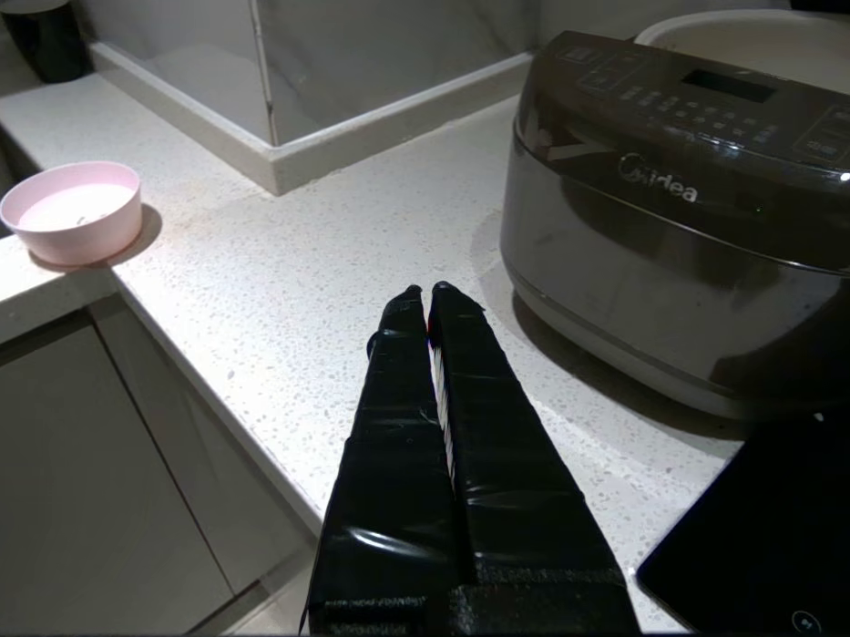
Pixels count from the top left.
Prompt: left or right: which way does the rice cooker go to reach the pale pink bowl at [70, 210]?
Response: Left

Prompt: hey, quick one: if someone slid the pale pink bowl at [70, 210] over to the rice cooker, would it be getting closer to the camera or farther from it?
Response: Closer

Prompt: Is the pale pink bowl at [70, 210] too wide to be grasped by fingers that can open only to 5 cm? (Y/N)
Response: Y

